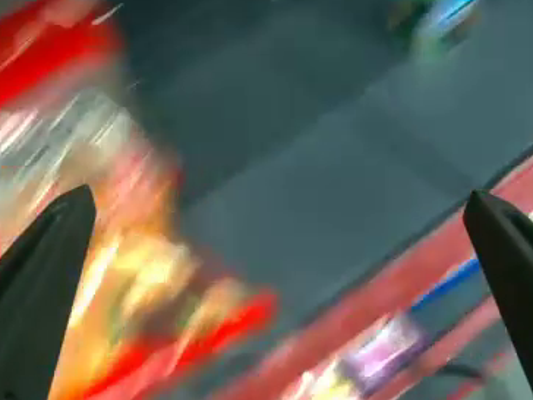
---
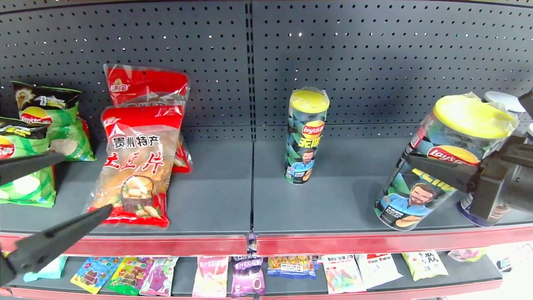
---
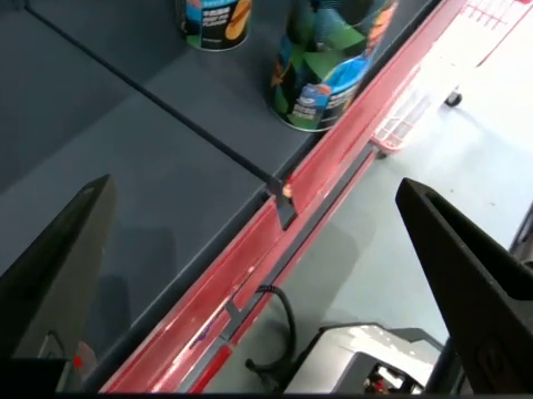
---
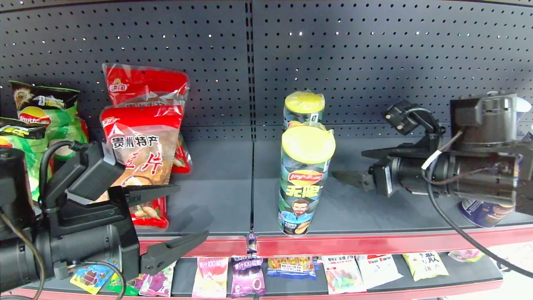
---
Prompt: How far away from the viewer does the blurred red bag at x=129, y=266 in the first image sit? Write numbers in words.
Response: twenty-eight centimetres

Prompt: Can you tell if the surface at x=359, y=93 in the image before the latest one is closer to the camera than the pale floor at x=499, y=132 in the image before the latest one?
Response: yes

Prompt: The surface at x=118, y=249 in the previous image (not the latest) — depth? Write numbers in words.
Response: twenty-three centimetres

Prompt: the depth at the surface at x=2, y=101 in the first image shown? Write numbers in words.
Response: twenty-nine centimetres

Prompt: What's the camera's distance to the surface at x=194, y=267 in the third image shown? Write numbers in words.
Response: twenty-three centimetres

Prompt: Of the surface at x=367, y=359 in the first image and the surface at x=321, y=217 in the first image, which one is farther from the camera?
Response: the surface at x=367, y=359 in the first image

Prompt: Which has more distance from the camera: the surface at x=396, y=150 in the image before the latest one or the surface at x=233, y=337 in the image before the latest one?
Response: the surface at x=396, y=150 in the image before the latest one

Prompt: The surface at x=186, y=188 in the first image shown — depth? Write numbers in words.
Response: forty-one centimetres

